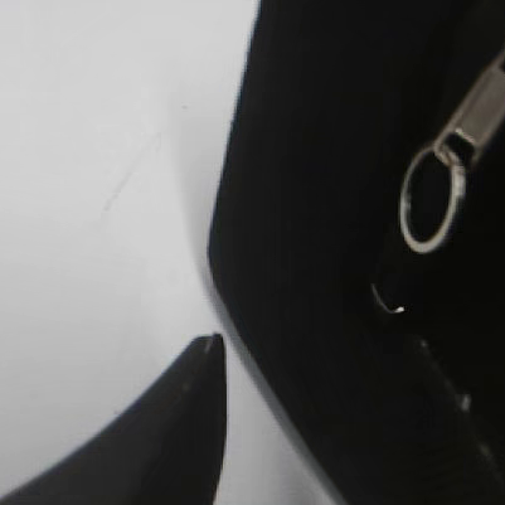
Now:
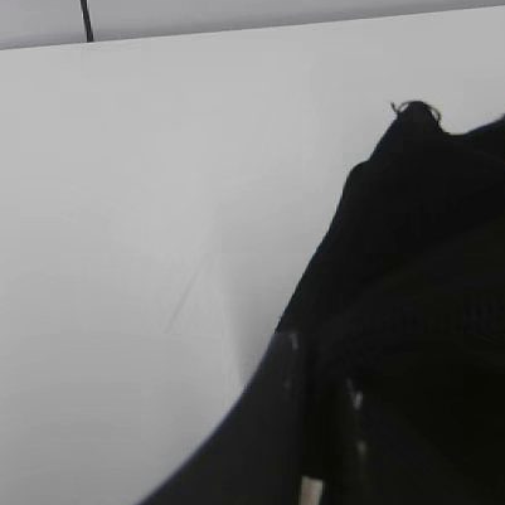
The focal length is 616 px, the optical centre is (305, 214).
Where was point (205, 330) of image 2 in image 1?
[95, 208]
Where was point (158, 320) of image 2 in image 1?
[32, 196]
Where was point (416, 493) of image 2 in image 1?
on the gripper
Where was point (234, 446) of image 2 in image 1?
on the gripper
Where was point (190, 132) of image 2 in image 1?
[87, 16]
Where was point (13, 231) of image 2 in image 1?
out of view
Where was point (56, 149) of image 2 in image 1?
out of view
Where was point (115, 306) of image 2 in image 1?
out of view
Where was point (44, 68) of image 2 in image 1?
out of view
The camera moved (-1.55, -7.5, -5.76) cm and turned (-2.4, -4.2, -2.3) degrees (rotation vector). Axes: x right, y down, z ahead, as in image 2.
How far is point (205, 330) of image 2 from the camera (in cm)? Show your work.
Same point in image 1: (95, 208)
Lens distortion: small
Corrected for the turn = (95, 208) rotated by (2.4, 4.2, 2.3) degrees = (145, 175)
Shift in y = 175 - 330 = -155 px
Pixels from centre = 175 - 214 = -39 px
Depth = (focal length × move down - pixels from centre × move ahead) / shift = (616 × (-7.5) - (-39) × (-5.76)) / (-155) = (-4620 - 224.64) / (-155) = -4844.64 / (-155) = 31.3 cm
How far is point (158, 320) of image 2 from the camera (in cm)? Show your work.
Same point in image 1: (32, 196)
Lens distortion: small
Corrected for the turn = (32, 196) rotated by (2.4, 4.2, 2.3) degrees = (85, 161)
Shift in y = 161 - 320 = -159 px
Pixels from centre = 161 - 214 = -53 px
Depth = (focal length × move down - pixels from centre × move ahead) / shift = (616 × (-7.5) - (-53) × (-5.76)) / (-159) = (-4620 - 305.28) / (-159) = -4925.28 / (-159) = 31.0 cm
